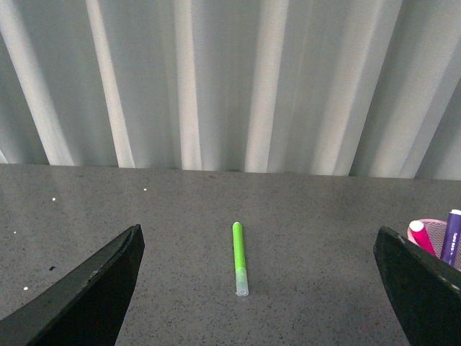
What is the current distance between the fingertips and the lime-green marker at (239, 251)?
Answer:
About 0.350 m.
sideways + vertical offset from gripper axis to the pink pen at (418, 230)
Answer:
0.241 m to the right, then 0.180 m down.
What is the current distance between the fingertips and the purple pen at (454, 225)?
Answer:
About 0.377 m.
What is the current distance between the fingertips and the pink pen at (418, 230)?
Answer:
About 0.369 m.
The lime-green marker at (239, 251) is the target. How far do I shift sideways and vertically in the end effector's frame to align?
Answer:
0.006 m to the right, then 0.249 m down.
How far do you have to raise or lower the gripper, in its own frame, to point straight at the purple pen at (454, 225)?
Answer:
0.163 m down.
